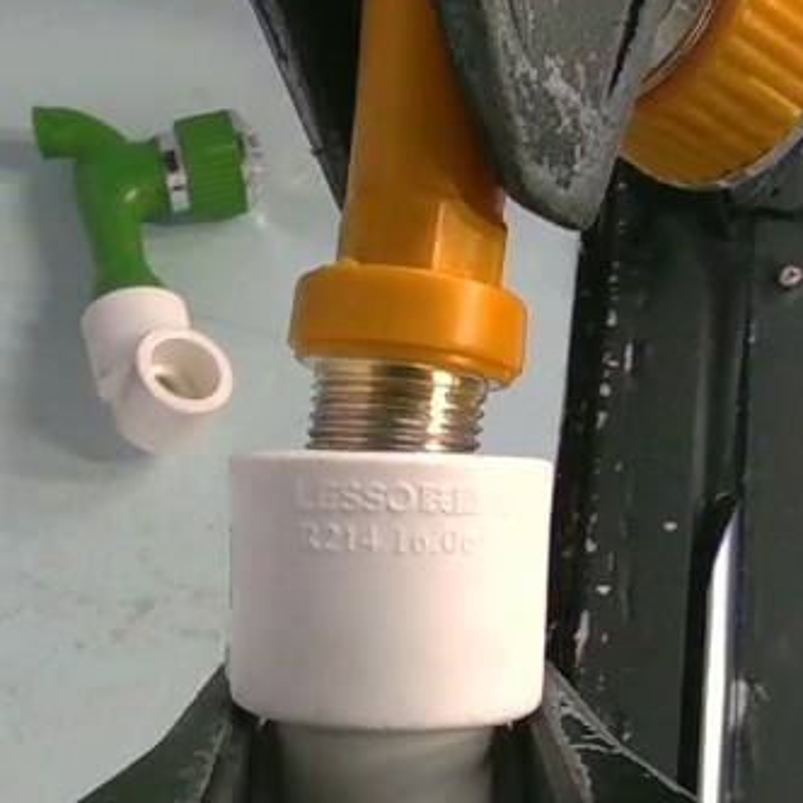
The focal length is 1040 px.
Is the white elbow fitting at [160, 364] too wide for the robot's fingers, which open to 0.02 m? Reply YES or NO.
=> YES
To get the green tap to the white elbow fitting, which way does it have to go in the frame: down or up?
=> down
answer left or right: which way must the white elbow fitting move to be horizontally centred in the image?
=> right
